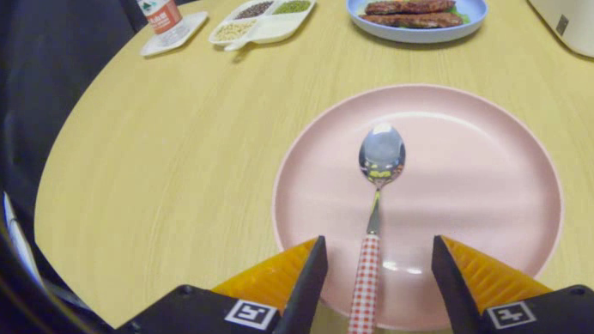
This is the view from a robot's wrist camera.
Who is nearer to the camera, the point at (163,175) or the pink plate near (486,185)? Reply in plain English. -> Between the point at (163,175) and the pink plate near (486,185), the one that comes first in depth is the pink plate near (486,185).
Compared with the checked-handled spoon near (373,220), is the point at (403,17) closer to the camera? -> No.
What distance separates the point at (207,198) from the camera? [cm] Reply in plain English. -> Looking through the camera, the point at (207,198) is about 24cm away.
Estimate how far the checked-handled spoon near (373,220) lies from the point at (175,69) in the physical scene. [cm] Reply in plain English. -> The estimated distance from the checked-handled spoon near (373,220) to the point at (175,69) is 38cm.
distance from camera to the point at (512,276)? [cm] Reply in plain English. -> Relative to the camera, the point at (512,276) sits at a depth of 8cm.
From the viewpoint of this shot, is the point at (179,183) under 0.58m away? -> Yes.
